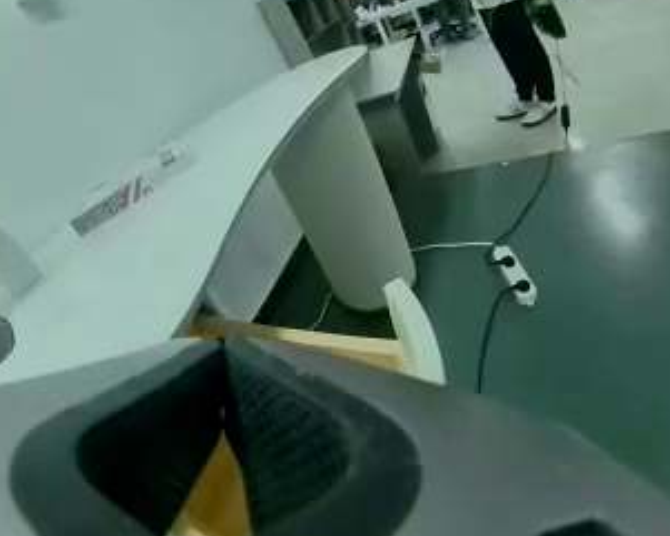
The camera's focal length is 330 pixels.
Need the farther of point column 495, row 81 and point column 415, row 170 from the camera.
point column 495, row 81
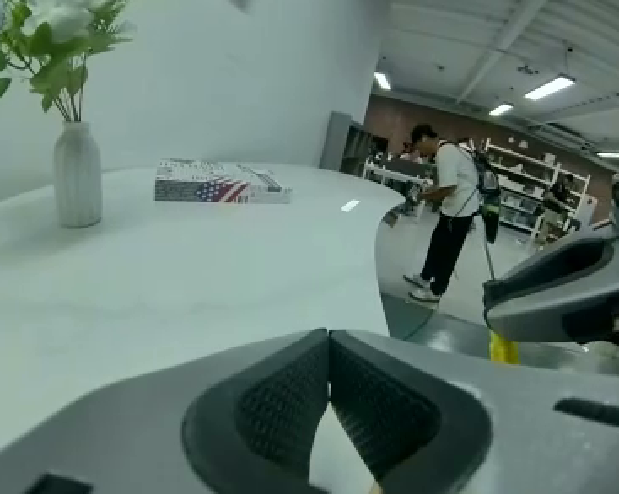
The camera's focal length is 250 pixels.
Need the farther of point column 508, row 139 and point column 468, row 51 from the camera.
point column 508, row 139
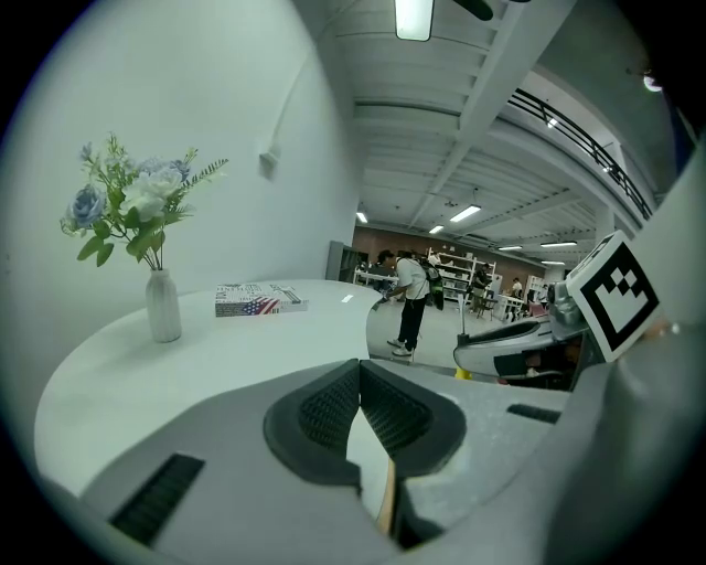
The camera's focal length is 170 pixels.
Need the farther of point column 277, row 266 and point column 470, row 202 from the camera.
point column 470, row 202
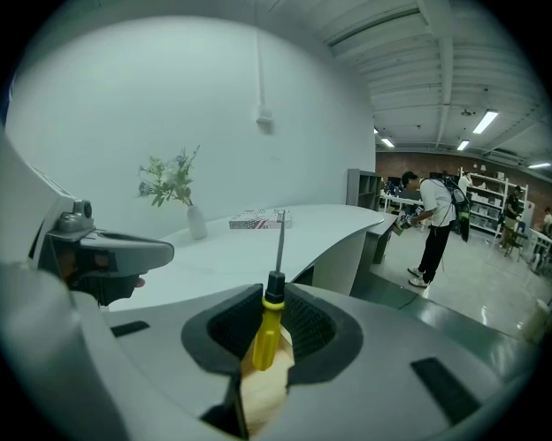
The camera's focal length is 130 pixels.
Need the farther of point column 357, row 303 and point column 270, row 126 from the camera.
point column 270, row 126
